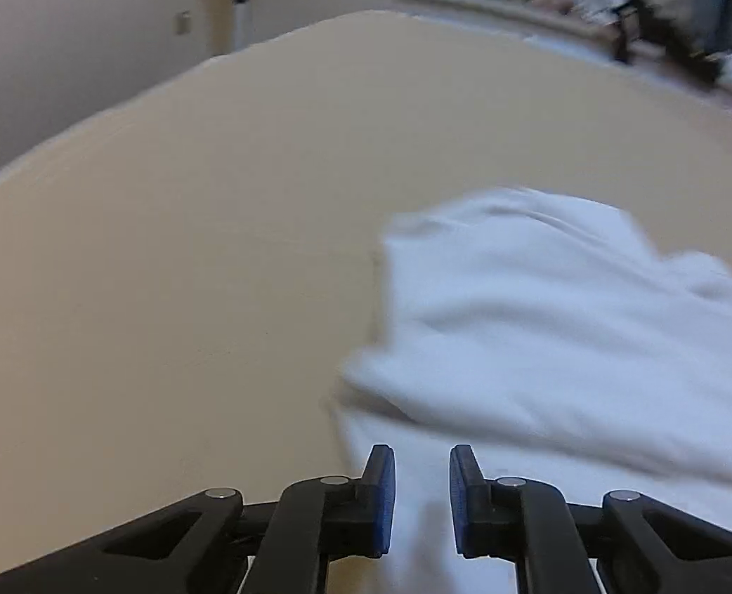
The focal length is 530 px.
Depth comparison of the surface at (524,20) and the surface at (265,463): the farther is the surface at (524,20).
From the viewpoint of this photo, the surface at (244,32) is 185.8 cm away.
Of the surface at (566,64) and the surface at (109,558), the camera is closer to the surface at (109,558).
The surface at (369,168) lies at roughly 46.1 cm from the camera.
Along the camera's viewing axis, the surface at (408,69) is 79.2 cm out.
The 3D distance between the surface at (408,69) and the surface at (265,463) comes to 73.5 cm.
